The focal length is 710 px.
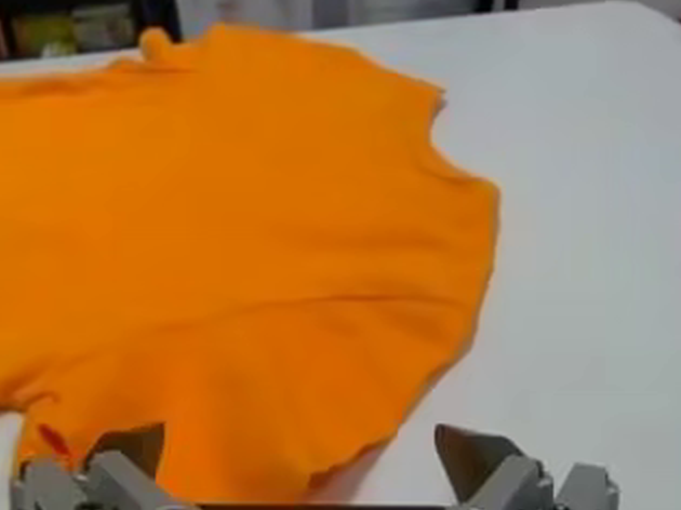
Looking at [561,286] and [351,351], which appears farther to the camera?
[561,286]

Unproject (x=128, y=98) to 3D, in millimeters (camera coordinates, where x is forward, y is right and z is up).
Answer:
(543, -167, 123)

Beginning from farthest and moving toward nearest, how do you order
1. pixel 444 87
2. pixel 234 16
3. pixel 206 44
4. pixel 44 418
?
pixel 234 16
pixel 206 44
pixel 444 87
pixel 44 418

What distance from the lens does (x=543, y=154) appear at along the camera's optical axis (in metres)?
0.45

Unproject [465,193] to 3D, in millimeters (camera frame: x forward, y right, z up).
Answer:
(402, 68, 34)

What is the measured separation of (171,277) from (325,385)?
11.1 cm

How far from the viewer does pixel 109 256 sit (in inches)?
14.20

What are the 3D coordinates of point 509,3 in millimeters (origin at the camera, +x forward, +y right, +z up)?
(1856, 420, 636)

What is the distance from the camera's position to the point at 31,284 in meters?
0.34

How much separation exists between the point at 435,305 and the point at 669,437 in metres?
0.10

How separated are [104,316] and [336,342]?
109mm

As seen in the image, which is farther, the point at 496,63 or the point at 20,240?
the point at 496,63

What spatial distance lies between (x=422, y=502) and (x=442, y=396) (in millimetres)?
50

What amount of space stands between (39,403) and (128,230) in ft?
0.46

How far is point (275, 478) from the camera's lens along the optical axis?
0.23 meters

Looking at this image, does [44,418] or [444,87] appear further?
[444,87]

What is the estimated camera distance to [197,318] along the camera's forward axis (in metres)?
0.31

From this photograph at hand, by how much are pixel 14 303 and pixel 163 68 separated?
31.3 centimetres

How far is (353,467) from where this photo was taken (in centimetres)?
25.3

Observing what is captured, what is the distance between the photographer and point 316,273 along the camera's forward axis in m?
0.35

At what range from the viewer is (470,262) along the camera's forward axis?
1.149 ft

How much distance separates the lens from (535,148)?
45.7 centimetres

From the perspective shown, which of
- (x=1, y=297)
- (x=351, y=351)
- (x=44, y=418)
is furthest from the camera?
(x=1, y=297)
